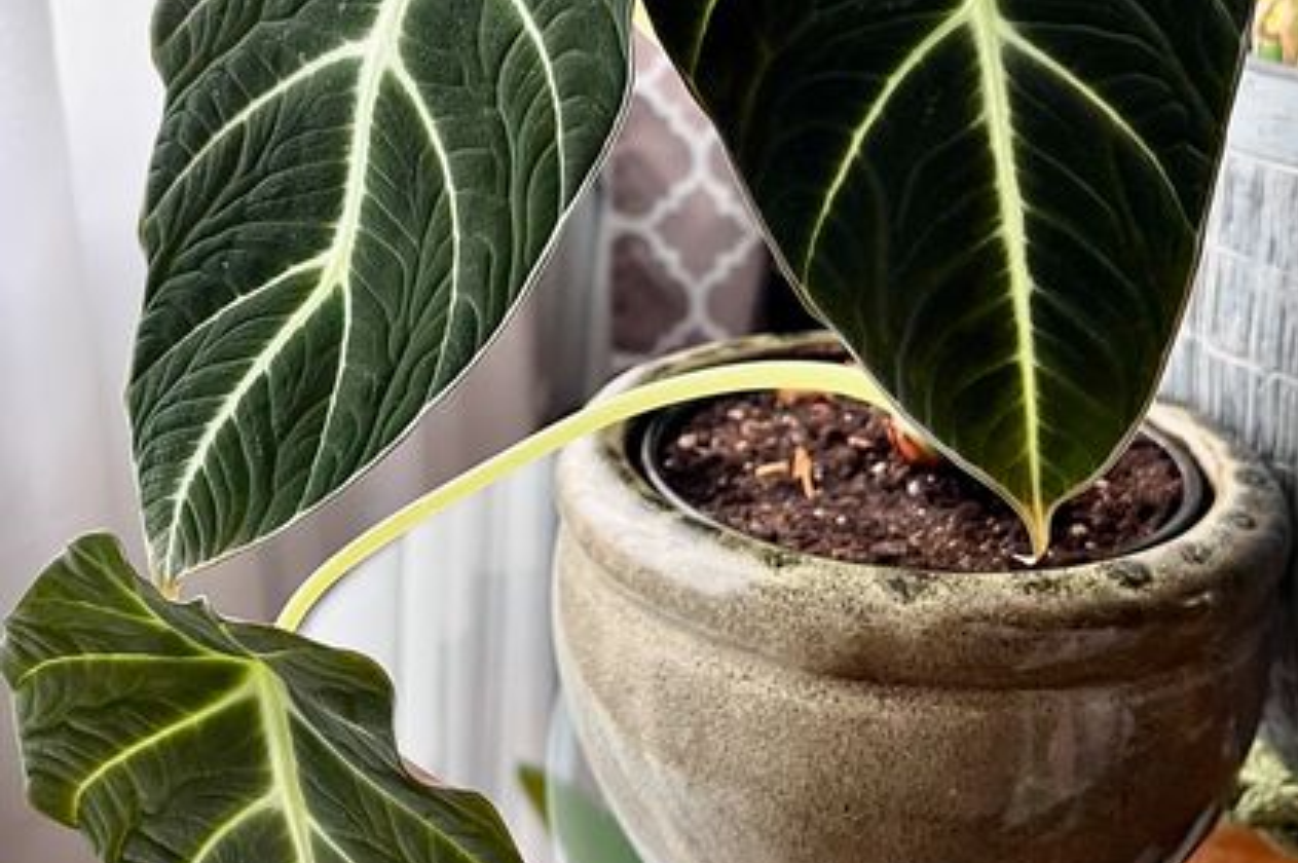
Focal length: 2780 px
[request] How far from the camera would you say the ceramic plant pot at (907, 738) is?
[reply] 58.4 cm
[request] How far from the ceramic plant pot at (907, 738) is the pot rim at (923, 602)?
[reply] 3.0 cm
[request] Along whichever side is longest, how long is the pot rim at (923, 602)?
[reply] 14.9 cm
